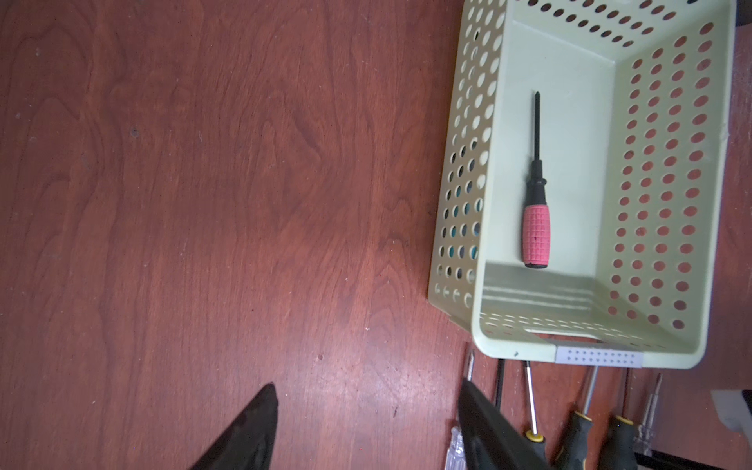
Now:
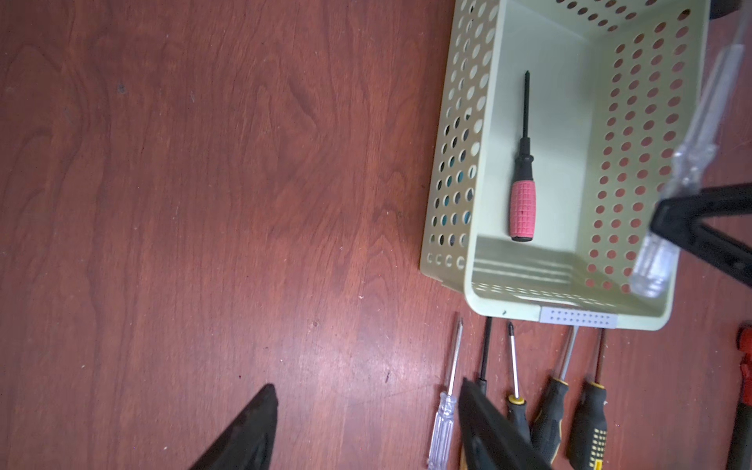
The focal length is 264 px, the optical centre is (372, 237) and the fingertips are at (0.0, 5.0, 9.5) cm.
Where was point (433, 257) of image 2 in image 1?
[440, 288]
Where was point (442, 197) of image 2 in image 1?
[449, 227]
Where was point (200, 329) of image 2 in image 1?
[206, 364]
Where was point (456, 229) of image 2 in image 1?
[463, 262]
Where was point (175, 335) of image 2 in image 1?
[181, 370]
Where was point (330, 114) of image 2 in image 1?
[335, 146]
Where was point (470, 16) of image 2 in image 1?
[475, 43]
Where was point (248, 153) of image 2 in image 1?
[254, 188]
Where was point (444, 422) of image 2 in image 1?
[456, 460]
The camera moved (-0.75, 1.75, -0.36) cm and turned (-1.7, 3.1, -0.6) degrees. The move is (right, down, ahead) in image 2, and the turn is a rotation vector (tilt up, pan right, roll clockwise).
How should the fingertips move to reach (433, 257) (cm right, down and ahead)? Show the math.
Same point in image 1: (440, 288)
Lens distortion: small, but non-square pixels can throw off triangulation
Estimated depth ≈ 22.0 cm
Right of the camera ≈ 5.1 cm
Down from the camera ≈ 1.5 cm
Offset = (right, down, depth) - fingertips = (5.1, 1.5, 22.0) - (0.0, 5.0, 9.5) = (5.1, -3.5, 12.5) cm
Is that point where the fingertips would close? no
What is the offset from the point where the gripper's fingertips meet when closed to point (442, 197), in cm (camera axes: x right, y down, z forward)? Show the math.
Same point in image 1: (449, 227)
Lens distortion: small, but non-square pixels can throw off triangulation
Estimated depth ≈ 21.7 cm
Right of the camera ≈ 5.8 cm
Down from the camera ≈ -3.1 cm
Offset = (right, down, depth) - fingertips = (5.8, -3.1, 21.7) - (0.0, 5.0, 9.5) = (5.8, -8.1, 12.2) cm
Is that point where the fingertips would close? no
